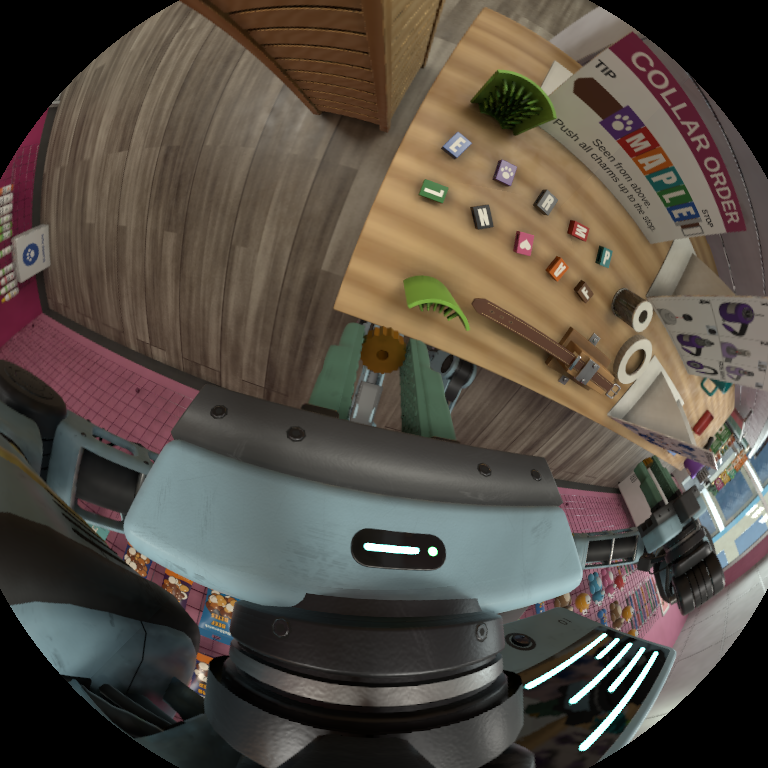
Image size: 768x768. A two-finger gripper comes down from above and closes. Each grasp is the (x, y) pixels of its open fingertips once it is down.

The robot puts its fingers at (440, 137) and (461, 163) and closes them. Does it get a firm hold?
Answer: Yes

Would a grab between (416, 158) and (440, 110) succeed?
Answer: No

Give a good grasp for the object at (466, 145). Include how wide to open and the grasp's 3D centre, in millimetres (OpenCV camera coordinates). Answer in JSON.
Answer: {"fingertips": [[441, 135], [469, 158]], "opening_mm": 44, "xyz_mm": [84, -281, 212]}

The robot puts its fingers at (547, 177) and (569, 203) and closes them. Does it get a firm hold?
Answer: No

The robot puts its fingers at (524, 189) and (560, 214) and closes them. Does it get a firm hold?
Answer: Yes

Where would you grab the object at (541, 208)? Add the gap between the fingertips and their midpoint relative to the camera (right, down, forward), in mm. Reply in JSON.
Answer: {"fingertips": [[531, 191], [554, 212]], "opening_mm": 44, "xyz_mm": [209, -238, 241]}

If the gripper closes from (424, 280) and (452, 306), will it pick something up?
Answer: No

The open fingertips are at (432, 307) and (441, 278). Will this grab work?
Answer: Yes

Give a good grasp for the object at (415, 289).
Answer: [[436, 305], [447, 283]]

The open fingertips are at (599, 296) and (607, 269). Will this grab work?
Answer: No

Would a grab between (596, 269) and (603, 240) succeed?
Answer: Yes

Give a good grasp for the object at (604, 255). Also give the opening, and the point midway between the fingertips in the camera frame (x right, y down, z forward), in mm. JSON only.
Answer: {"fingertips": [[598, 270], [604, 240]], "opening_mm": 51, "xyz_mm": [334, -197, 269]}

